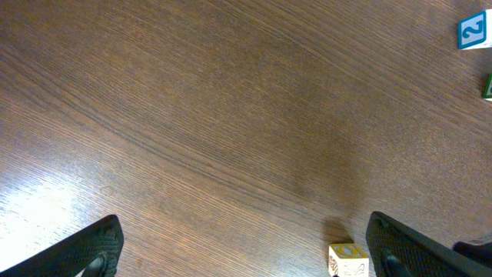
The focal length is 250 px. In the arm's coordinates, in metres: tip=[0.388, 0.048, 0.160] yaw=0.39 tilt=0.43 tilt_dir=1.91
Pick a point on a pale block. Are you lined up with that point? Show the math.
Pale block: pixel (347, 257)
Going straight down, the gripper lands at: (241, 166)
Gap right in the image ≈ 0.106 m
Gap up in the image ≈ -0.087 m
Image right, in the arm's axes = (cos(yaw), sin(yaw)) = (cos(0.39), sin(0.39)) = (0.925, 0.380)
Image up, in the arm's axes = (-sin(yaw), cos(yaw)) = (-0.380, 0.925)
Move = gap right × image right + gap up × image up = 0.106 × (0.925, 0.380) + (-0.087) × (-0.380, 0.925) = (0.131, -0.040) m
New position = tip + move = (0.388, 0.048) + (0.131, -0.040) = (0.519, 0.008) m
Length of the move = √(0.131² + (-0.040)²) = 0.137 m
Lined up (within 0.02 m)? 0.137 ≥ 0.02, so no
